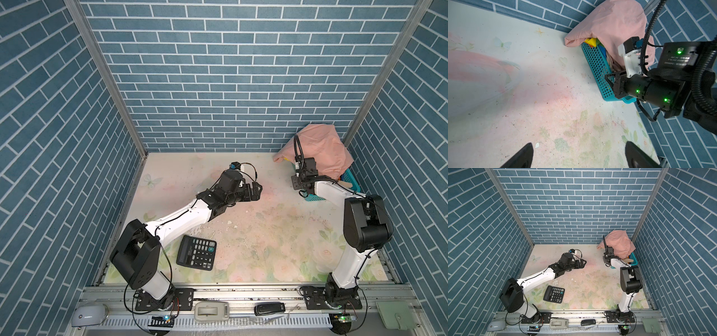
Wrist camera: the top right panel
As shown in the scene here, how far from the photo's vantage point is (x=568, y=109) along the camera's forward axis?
0.320 m

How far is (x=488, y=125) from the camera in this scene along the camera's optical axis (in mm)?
204

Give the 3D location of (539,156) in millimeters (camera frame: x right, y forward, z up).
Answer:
(-99, 232, -152)

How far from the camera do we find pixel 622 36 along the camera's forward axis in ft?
1.096

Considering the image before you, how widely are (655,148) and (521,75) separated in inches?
30.57

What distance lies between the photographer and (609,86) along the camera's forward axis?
37.5 cm

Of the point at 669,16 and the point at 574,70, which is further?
the point at 669,16

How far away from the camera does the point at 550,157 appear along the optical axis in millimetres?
246

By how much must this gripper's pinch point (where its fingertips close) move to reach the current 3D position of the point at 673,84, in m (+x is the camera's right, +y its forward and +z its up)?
(0.169, 0.074, 0.063)

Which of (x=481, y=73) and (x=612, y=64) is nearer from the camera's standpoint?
(x=481, y=73)

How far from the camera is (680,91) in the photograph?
159 millimetres

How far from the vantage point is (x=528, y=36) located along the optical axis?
0.336m

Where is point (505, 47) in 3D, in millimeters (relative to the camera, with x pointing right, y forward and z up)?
(-219, 279, 120)

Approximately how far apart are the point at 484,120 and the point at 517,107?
0.064 metres

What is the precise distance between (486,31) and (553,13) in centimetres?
24.7

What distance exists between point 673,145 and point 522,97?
2.405 ft

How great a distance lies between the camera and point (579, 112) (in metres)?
0.340

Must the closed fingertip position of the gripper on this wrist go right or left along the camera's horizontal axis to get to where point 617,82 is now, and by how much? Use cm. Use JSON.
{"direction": "right", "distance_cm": 10.4}

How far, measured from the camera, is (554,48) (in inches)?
14.89

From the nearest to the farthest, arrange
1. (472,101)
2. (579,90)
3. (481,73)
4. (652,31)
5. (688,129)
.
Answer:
(472,101) < (481,73) < (579,90) < (688,129) < (652,31)

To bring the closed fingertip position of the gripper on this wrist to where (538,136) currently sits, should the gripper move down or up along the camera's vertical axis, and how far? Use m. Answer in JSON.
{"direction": "down", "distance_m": 0.061}

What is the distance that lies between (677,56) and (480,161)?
0.393 m

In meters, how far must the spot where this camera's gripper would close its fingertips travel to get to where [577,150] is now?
0.229

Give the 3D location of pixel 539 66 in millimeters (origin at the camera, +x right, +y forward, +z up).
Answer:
(-134, 316, 75)

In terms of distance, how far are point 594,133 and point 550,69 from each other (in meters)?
0.267

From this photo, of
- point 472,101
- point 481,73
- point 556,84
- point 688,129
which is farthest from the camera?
point 688,129
